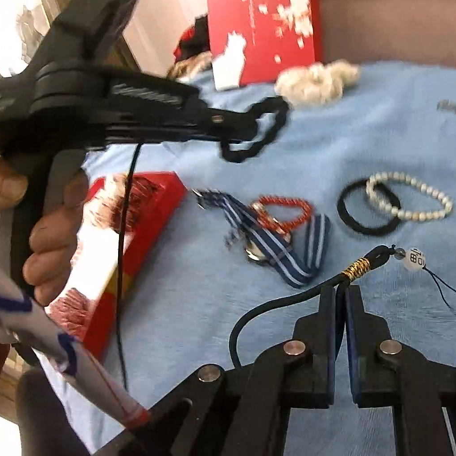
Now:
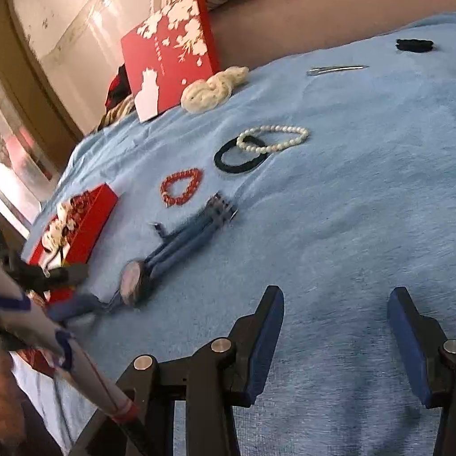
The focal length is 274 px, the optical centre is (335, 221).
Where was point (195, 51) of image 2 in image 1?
[299, 29]
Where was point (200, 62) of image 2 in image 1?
[302, 43]
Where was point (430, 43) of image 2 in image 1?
out of view
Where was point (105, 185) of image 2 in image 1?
[174, 173]
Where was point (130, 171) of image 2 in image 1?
[206, 162]
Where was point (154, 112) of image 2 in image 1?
[234, 83]
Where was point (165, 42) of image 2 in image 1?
[262, 9]
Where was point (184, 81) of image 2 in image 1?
[278, 60]
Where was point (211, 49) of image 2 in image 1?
[316, 31]
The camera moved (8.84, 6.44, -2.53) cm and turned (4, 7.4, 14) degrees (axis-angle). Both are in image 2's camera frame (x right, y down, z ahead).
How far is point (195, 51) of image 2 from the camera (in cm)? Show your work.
In image 1: (299, 29)
Lens distortion: too large to triangulate
Depth by eye ≈ 40.7 cm
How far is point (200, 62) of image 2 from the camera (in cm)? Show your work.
In image 1: (302, 43)
Lens distortion: too large to triangulate
Depth by eye ≈ 42.0 cm
